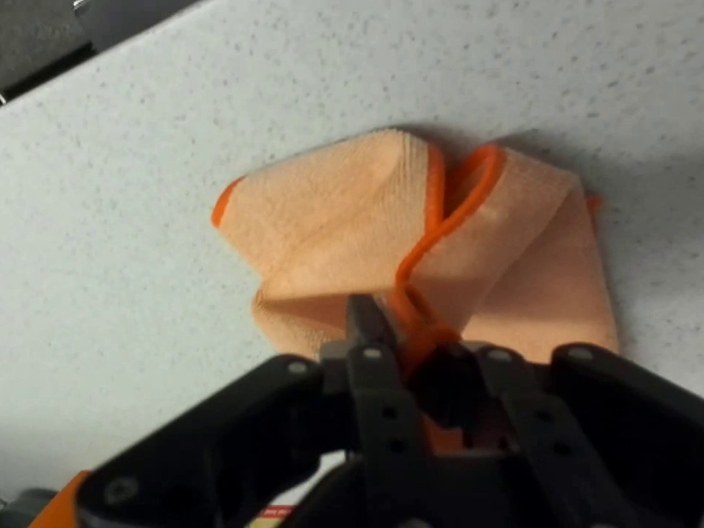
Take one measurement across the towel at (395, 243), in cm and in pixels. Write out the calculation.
Physical size ≈ 15.9 cm
Endpoints: (225, 239), (597, 249)
Apparent size = √((597 − 225)² + (249 − 239)²) = 372 px
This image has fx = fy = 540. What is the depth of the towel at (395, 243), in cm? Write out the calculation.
Depth = focal length × physical size ÷ apparent size = 540 × 15.9 ÷ 372 = 23.1 cm
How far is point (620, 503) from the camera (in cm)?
7.4
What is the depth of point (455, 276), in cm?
17.2
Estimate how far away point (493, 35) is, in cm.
18.7
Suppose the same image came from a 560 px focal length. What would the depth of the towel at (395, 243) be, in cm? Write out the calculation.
Depth = focal length × physical size ÷ apparent size = 560 × 15.9 ÷ 372 = 23.9 cm
